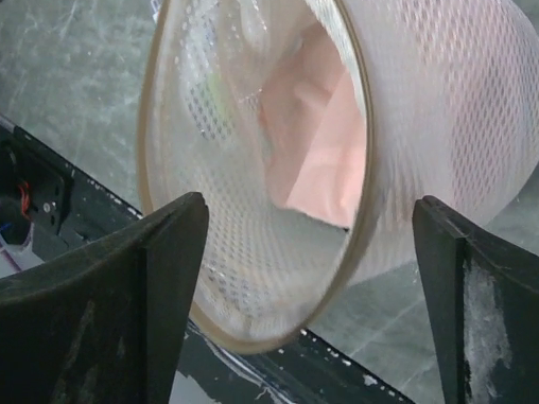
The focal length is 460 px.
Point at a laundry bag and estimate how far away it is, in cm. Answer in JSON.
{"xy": [393, 107], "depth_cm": 12.6}
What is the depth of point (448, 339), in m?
0.10
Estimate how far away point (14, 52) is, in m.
0.50
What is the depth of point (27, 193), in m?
0.50
